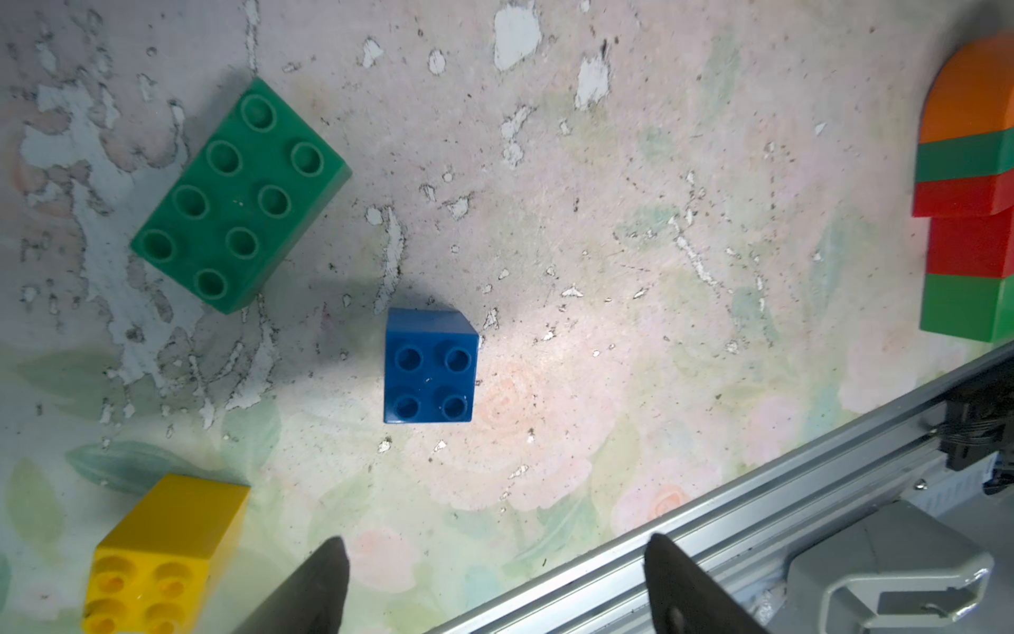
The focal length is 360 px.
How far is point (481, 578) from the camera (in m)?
0.200
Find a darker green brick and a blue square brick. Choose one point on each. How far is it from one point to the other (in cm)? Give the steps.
Darker green brick: pixel (265, 175), depth ≈ 11.1 cm
Blue square brick: pixel (431, 353), depth ≈ 11.9 cm
Difference in the image plane ≈ 7.3 cm
Depth difference = 11.9 - 11.1 = 0.8 cm
Straight-line distance = √(difference in the image plane² + depth difference²) = √(7.3² + 0.8²) = 7.3 cm
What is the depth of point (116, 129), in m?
0.114
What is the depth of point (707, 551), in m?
0.245
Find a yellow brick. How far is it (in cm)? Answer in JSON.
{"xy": [163, 556], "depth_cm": 11.7}
